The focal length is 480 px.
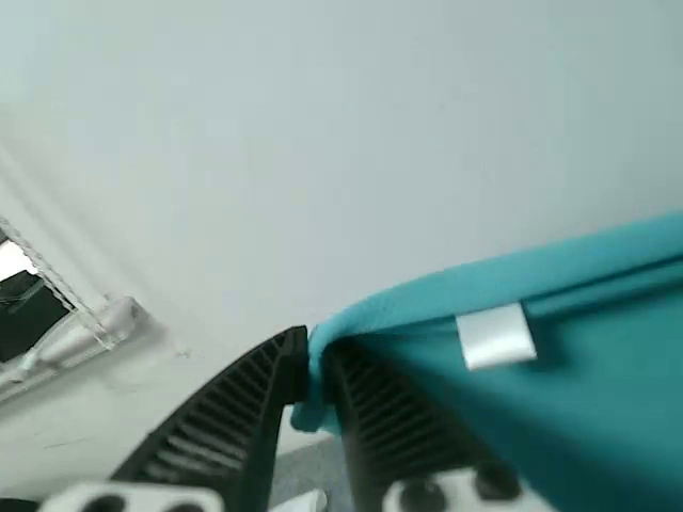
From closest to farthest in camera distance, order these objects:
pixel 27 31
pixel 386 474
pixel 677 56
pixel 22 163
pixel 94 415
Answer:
pixel 386 474, pixel 677 56, pixel 27 31, pixel 22 163, pixel 94 415

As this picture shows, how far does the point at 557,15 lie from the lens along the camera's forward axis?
37.3 cm

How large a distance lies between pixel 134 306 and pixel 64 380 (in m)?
0.166

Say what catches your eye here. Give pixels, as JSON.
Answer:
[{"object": "small white tag", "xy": [495, 337]}]

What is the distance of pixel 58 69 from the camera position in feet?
1.435

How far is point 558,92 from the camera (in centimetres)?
39.3

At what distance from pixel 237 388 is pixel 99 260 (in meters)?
0.472

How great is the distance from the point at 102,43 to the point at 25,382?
409 millimetres

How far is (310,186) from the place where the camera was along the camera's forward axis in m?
0.449

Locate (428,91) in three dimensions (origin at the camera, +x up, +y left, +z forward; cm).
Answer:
(13.9, -7.3, 40.3)

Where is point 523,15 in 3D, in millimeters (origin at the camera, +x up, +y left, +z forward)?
(188, -142, 376)

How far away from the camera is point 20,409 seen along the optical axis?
0.630m

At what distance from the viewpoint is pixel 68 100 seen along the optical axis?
44.7cm

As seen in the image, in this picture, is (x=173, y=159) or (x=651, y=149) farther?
(x=173, y=159)

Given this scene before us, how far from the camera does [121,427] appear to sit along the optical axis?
24.57 inches

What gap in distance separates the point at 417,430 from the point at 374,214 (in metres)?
0.370

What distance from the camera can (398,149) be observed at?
42.6 centimetres

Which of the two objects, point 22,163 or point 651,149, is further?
point 22,163
